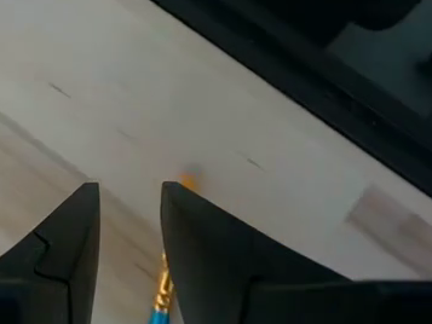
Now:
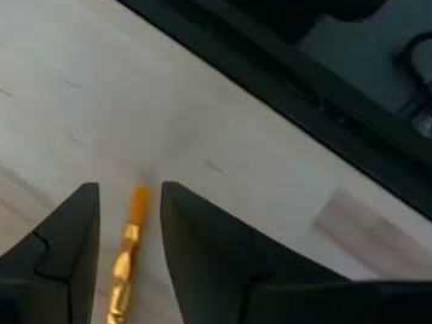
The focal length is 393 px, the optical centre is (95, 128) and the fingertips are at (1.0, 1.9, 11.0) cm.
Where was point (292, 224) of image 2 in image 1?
[325, 217]
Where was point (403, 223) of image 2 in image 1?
out of view
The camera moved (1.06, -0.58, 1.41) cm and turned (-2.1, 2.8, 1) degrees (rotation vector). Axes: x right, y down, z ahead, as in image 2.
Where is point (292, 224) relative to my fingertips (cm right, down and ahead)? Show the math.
In image 1: (325, 217)
Lens distortion: small
Without the rotation = (325, 217) rotated by (2.1, -2.8, -1) degrees = (300, 196)
Disparity in y = 196 - 224 = -28 px
Pixels from centre = 196 - 128 = 68 px
Depth = (focal length * move down - pixels from centre * move ahead) / disparity = (393 * (-0.58) - 68 * 1.41) / (-28) = (-227.94 - 95.88) / (-28) = -323.82 / (-28) = 11.6 cm
Right of the camera = (x - centre x) * depth / focal length = (292 - 95) * 11.6 / 393 = 5.8 cm
Down from the camera = (y - centre y) * depth / focal length = (224 - 128) * 11.6 / 393 = 2.8 cm
From the fingertips = (right, down, depth) - fingertips = (5.8, 2.8, 11.6) - (1.0, 1.9, 11.0) = (4.8, 0.9, 0.6) cm
If I closed now, would that point be between the fingertips? maybe
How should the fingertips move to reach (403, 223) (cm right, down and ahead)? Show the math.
In image 1: out of view, so can't triangulate
Estimated depth ≈ 11.9 cm
Right of the camera ≈ 9.5 cm
Down from the camera ≈ 2.9 cm
From the fingertips = (right, down, depth) - fingertips = (9.5, 2.9, 11.9) - (1.0, 1.9, 11.0) = (8.5, 1.0, 0.9) cm
If I closed now, would that point be between the fingertips? no
